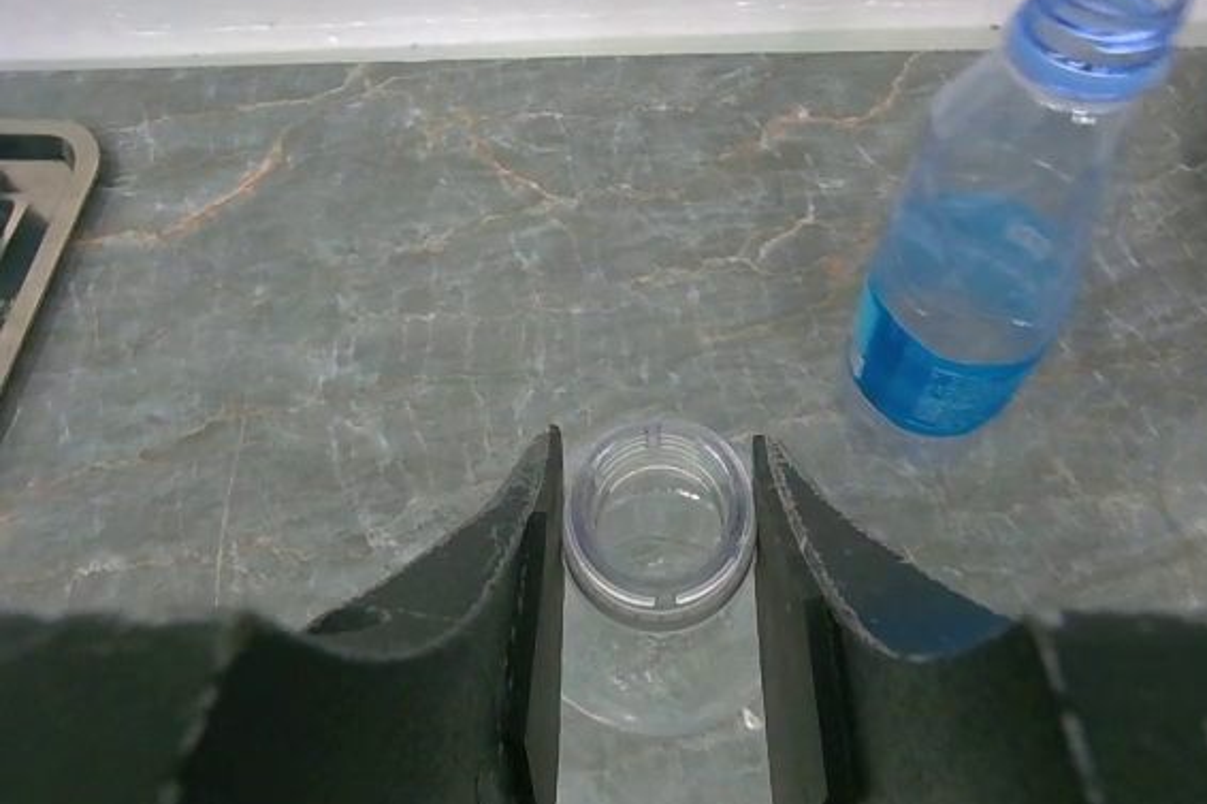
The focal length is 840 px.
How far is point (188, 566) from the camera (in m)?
0.342
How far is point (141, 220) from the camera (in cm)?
42.2
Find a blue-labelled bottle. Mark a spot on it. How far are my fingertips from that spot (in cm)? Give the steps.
Where the fingertips would meet: at (667, 459), depth ≈ 14.9 cm
Blue-labelled bottle: at (977, 256), depth ≈ 21.6 cm
Ahead = object depth - fingertip depth = 21.6 - 14.9 = 6.7 cm
Right of the fingertips ≈ 8.0 cm
Down from the fingertips ≈ -4.3 cm
Straight-line distance = √(ahead² + right² + down²) = √(6.7² + 8.0² + (-4.3)²) = 11.3 cm
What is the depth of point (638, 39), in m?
0.460
